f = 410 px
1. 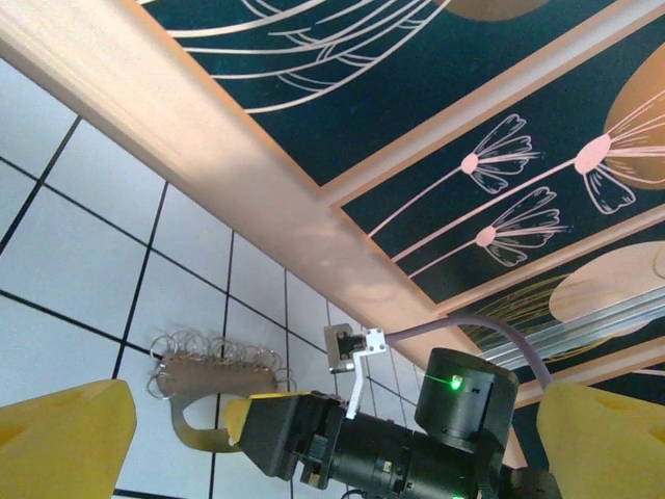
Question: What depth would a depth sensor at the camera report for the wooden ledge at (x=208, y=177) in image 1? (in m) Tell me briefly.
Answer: About 0.481 metres.

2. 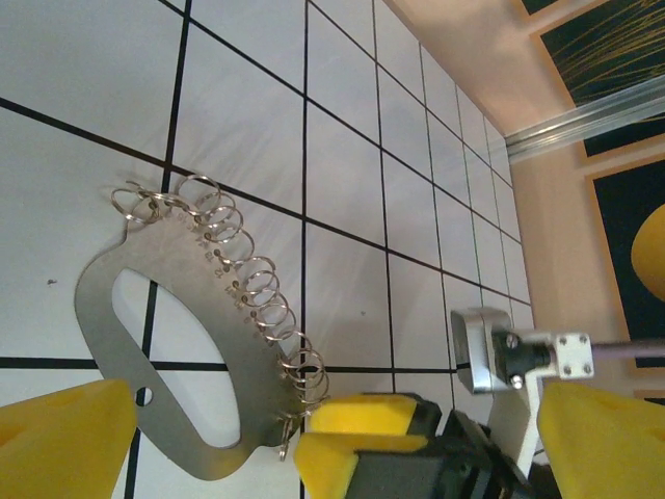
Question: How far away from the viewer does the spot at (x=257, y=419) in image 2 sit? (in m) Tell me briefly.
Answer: Approximately 0.221 metres.

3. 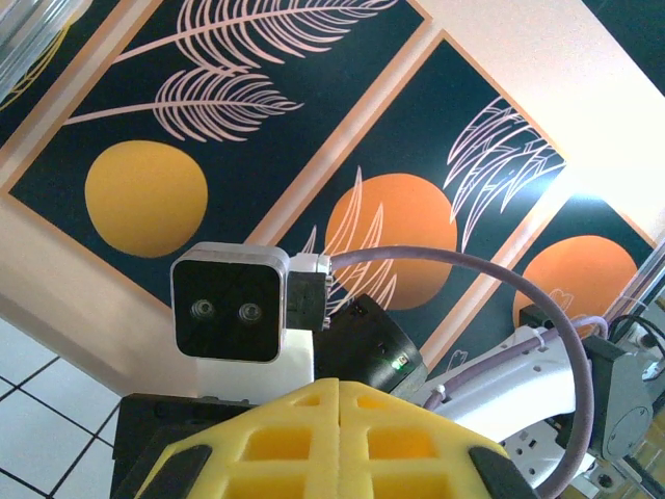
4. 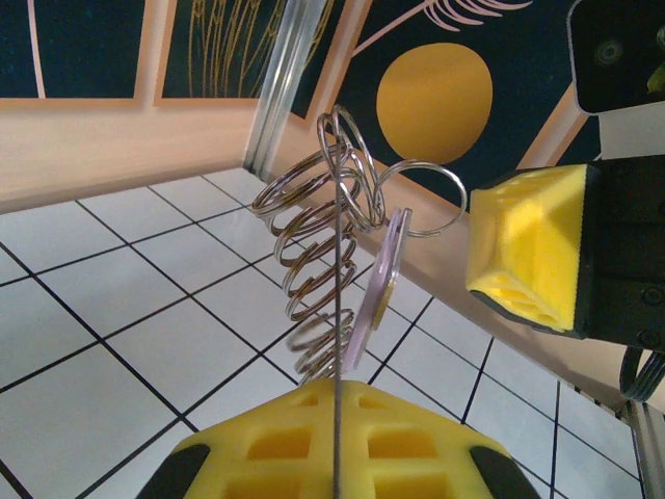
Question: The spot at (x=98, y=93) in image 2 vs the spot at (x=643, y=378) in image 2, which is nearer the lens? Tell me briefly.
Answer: The spot at (x=98, y=93) in image 2.

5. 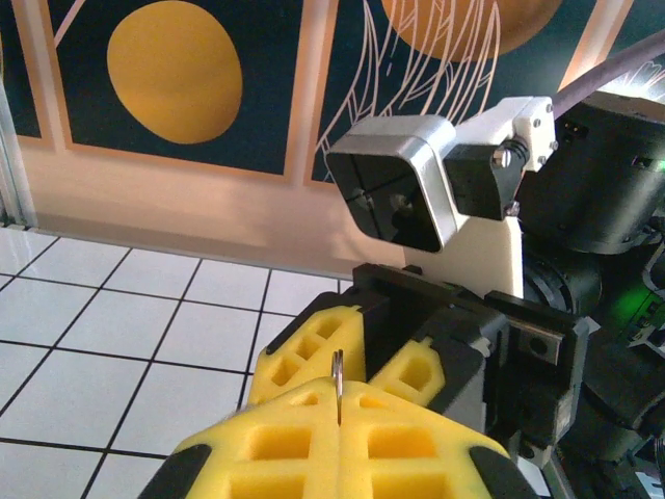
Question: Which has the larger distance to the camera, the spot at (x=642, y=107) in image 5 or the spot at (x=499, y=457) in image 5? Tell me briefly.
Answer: The spot at (x=642, y=107) in image 5, by depth.

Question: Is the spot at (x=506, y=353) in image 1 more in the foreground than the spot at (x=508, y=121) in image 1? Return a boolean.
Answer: False

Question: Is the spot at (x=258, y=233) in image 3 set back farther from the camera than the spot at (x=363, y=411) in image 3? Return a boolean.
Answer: True

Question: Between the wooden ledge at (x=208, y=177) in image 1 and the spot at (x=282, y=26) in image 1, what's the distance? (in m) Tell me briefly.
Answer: 0.189 metres or so.

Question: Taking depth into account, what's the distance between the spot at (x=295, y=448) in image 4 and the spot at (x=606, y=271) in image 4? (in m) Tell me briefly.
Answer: 0.138 metres

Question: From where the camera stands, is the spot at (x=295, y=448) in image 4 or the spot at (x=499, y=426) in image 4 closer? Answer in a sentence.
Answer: The spot at (x=295, y=448) in image 4 sits closer.

